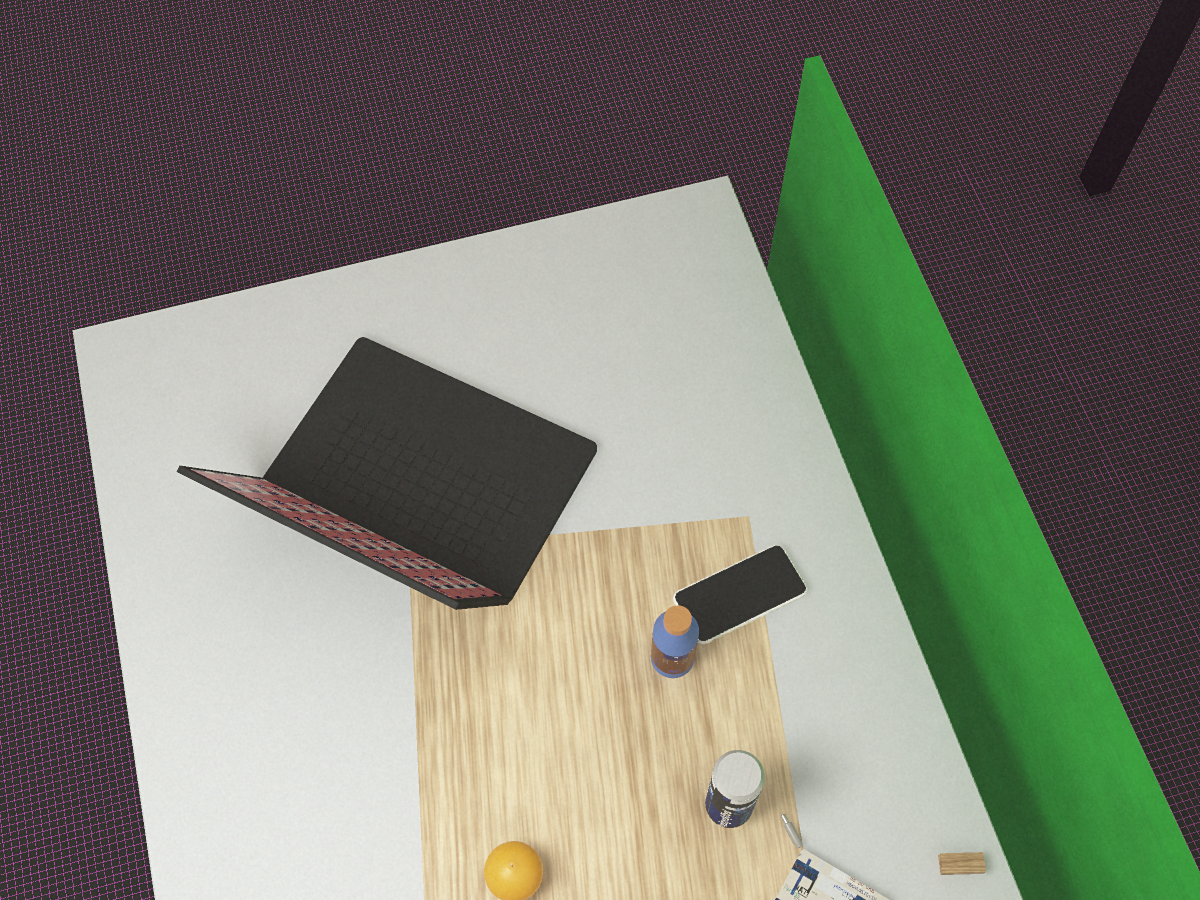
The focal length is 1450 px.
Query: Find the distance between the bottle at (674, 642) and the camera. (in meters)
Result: 1.58
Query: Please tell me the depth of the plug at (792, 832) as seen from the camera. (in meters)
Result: 1.58
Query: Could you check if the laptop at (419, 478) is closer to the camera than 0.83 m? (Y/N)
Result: N
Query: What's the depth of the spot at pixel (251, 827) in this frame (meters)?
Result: 1.59
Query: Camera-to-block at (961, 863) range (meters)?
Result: 1.56
